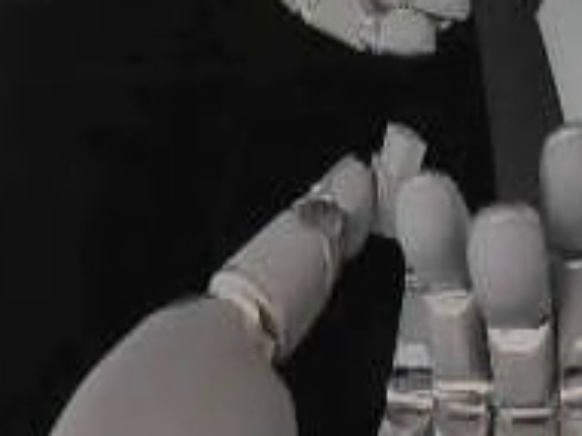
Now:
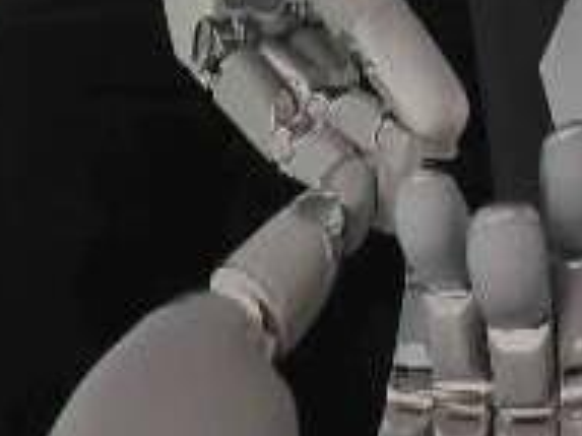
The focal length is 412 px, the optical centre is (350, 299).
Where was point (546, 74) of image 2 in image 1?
[545, 26]
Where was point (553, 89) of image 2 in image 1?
[552, 41]
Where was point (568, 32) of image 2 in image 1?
out of view
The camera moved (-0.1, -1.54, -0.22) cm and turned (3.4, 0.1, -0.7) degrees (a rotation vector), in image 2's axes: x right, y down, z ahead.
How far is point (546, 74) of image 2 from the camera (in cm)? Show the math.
In image 1: (545, 26)
Lens distortion: too large to triangulate
Depth ≈ 32.9 cm
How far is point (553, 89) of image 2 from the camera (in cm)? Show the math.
In image 1: (552, 41)
Lens distortion: too large to triangulate
Depth ≈ 31.6 cm
